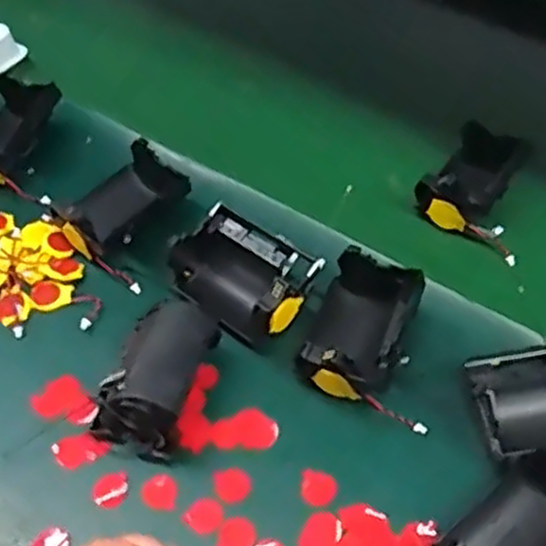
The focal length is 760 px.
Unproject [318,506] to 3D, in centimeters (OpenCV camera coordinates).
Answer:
(2.1, 10.7, 34.8)

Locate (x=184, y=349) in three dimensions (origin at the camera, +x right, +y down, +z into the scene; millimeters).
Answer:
(-42, 37, 364)

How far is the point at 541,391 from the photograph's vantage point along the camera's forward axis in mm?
367

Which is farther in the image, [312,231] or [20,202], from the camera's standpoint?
[20,202]

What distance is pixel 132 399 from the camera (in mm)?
345

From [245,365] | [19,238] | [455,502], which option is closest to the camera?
[455,502]

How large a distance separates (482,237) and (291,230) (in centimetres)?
11.5

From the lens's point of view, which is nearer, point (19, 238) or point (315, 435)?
point (315, 435)

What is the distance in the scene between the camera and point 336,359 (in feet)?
1.163

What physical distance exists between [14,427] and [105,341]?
0.062 m

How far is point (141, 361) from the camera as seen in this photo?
1.170ft

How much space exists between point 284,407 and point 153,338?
0.243 ft

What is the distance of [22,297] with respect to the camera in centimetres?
42.6

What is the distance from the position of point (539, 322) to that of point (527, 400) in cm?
6.2

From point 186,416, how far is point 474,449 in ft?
0.460

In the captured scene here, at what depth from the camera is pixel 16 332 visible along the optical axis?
16.41 inches

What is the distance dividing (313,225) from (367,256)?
0.152 feet

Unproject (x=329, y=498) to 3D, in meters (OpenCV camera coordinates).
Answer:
(0.026, 0.104, 0.350)

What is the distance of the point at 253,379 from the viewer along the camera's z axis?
1.280ft

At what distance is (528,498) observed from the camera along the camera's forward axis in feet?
1.091

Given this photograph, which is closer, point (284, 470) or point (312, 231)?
point (284, 470)

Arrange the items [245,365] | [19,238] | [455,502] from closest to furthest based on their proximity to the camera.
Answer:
[455,502] < [245,365] < [19,238]

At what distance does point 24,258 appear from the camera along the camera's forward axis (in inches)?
17.35
